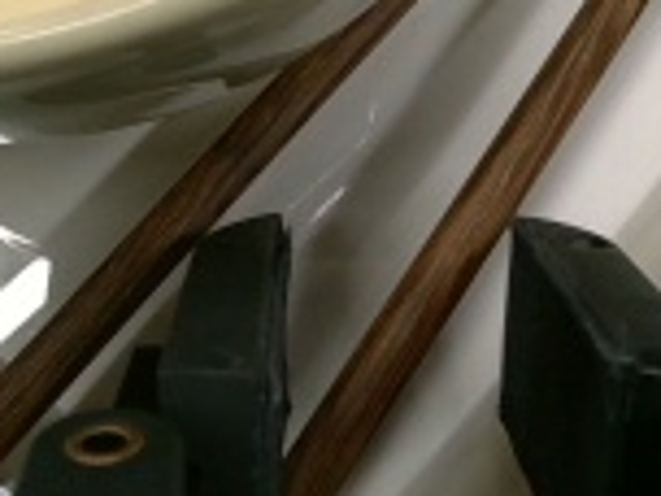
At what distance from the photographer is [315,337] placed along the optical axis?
4.67 inches

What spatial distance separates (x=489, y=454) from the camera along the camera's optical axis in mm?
113

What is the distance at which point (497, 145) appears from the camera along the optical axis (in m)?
0.120

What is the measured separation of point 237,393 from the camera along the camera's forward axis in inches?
2.83

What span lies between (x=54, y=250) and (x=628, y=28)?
0.259 ft

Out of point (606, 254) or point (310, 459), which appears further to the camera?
point (310, 459)

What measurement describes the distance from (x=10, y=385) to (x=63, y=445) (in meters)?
0.033

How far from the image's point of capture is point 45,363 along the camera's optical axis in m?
0.096

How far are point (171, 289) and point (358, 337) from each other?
0.026 m

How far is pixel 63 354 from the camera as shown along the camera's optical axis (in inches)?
3.78

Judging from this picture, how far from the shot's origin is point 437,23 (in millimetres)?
123

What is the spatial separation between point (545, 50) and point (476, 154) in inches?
0.66

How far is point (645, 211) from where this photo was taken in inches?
4.79

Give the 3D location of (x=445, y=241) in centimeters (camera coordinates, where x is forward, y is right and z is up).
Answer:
(11.7, 1.4, 0.1)

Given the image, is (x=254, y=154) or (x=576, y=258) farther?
(x=254, y=154)

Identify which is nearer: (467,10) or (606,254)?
(606,254)

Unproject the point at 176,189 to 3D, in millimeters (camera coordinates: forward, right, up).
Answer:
(117, -19, 7)

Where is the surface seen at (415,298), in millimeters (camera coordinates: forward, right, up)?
(115, 10, -6)

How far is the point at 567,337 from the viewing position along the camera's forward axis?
8.1 cm

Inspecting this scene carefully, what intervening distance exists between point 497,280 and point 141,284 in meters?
0.045
